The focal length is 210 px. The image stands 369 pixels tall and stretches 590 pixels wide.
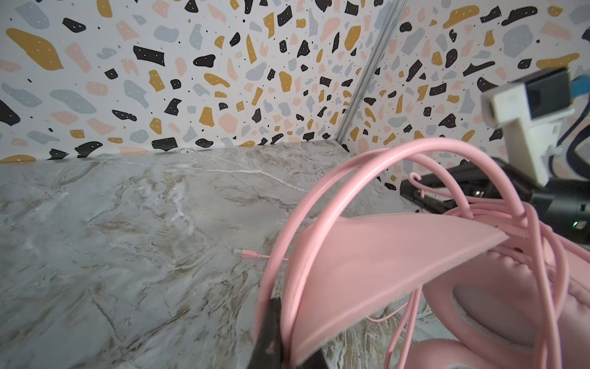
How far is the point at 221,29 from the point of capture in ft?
1.506

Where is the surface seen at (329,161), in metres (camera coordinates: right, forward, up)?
(0.136, 0.735, 0.108)

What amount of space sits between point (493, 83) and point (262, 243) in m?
0.695

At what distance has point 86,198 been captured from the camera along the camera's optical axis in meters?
0.385

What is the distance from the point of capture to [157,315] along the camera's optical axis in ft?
0.966

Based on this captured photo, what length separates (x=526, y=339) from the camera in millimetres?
119

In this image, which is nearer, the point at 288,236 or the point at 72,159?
the point at 288,236

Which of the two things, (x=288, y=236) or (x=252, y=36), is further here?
(x=252, y=36)

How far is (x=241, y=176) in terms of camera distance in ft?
1.807

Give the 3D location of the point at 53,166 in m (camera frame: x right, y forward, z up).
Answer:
(-0.472, 0.411, 0.054)

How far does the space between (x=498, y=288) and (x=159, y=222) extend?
18.08 inches

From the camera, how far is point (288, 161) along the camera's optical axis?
660 mm

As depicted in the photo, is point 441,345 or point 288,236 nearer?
point 288,236

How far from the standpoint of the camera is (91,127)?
44.4cm

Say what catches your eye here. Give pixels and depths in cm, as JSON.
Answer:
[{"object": "headband", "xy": [332, 212], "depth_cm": 7.4}]

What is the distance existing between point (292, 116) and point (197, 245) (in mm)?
512

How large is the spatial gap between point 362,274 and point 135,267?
38.2 cm

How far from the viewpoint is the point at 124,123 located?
47.2 centimetres
